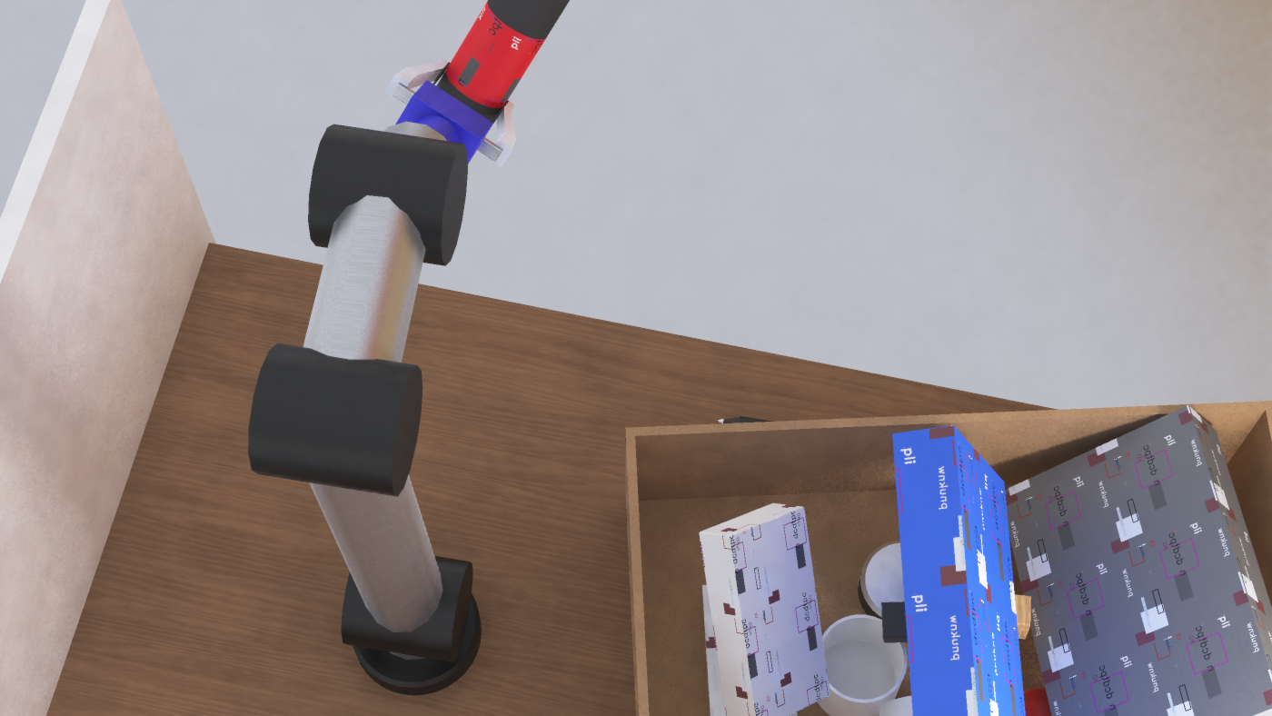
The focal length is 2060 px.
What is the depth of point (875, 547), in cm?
202.1
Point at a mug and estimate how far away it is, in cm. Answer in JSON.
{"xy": [860, 667], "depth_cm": 195.4}
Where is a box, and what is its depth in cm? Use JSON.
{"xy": [765, 612], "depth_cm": 181.0}
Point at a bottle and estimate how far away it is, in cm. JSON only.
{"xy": [499, 52], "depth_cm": 177.9}
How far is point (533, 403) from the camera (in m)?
2.088
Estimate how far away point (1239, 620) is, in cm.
175.9
